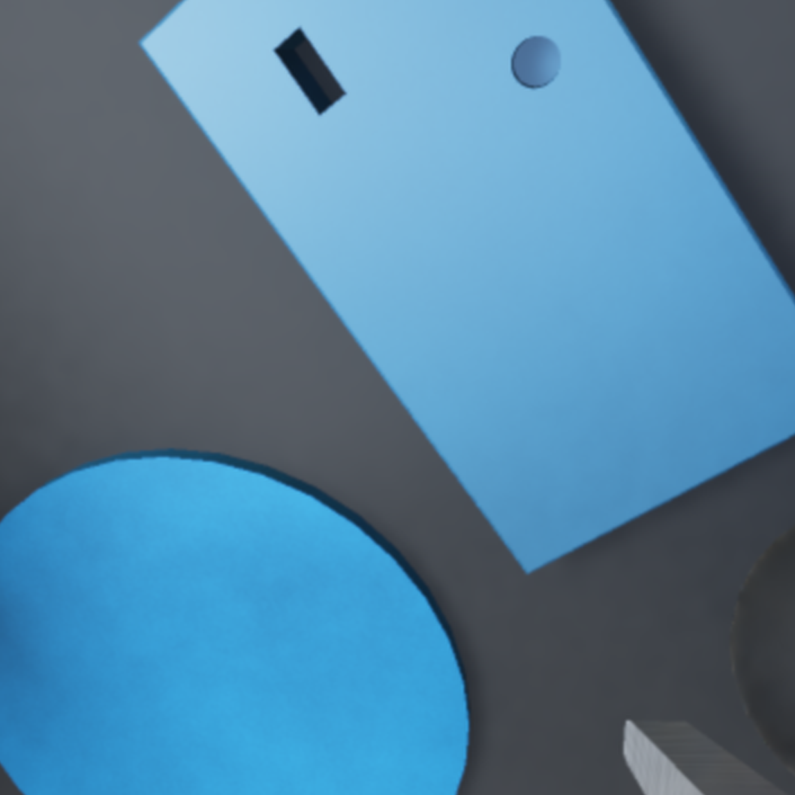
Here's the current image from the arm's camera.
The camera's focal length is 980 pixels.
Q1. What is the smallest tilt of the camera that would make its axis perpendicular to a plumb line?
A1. 69°

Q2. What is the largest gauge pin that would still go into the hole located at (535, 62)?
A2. 0.6 centimetres

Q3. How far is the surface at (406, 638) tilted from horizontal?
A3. 0°

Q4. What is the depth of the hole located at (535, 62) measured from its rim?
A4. 0.8 centimetres

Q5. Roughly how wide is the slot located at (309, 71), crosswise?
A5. 0.5 centimetres

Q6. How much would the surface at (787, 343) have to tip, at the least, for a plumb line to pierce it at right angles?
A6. 0°

